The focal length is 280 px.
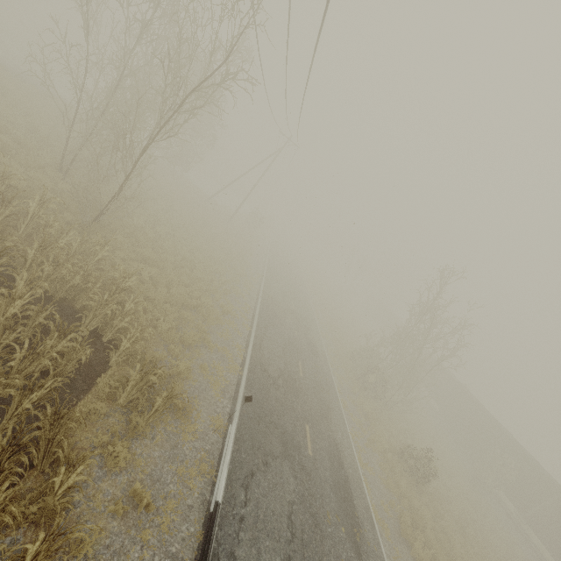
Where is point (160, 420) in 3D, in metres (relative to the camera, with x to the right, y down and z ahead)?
(-3.39, 3.96, 7.95)

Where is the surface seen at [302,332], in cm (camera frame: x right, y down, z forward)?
(178, 416, 2236)

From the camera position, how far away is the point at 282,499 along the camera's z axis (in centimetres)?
859

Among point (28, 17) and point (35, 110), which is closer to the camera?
point (35, 110)

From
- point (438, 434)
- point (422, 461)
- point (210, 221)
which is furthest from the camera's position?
point (438, 434)

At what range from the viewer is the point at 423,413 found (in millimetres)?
32469

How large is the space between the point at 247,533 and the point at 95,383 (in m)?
5.54

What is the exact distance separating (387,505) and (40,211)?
18.2 m

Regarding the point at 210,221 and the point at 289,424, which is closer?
the point at 289,424

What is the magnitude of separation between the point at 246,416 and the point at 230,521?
3487 millimetres

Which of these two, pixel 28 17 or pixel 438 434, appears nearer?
pixel 438 434

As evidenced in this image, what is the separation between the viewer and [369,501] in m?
11.9

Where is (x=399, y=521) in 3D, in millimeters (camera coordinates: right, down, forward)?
(5405, 10951, 12766)

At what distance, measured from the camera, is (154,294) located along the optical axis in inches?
456

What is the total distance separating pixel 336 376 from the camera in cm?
2116

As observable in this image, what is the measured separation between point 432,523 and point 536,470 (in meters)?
17.5

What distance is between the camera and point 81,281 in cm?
887

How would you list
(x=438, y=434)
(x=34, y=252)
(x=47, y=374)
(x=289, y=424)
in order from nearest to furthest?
(x=47, y=374) → (x=34, y=252) → (x=289, y=424) → (x=438, y=434)

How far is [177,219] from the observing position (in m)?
21.5

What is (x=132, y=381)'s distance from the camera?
23.5 ft

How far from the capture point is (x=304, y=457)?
1083 centimetres
